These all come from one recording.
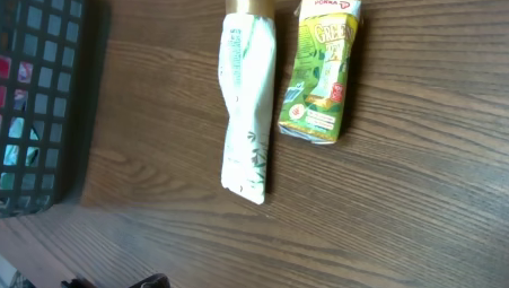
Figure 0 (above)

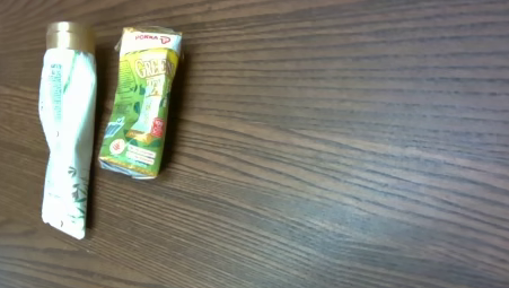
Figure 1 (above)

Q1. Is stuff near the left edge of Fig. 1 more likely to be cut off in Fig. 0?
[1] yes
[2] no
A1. 2

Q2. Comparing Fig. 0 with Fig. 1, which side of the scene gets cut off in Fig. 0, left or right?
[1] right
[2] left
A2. 1

